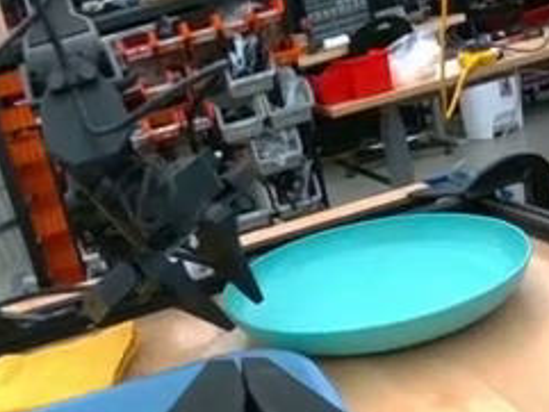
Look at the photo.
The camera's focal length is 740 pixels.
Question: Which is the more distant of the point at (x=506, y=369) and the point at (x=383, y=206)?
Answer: point at (x=383, y=206)

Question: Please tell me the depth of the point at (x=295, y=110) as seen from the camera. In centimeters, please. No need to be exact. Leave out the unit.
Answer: 230

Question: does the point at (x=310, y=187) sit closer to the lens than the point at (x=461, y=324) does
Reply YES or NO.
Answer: NO

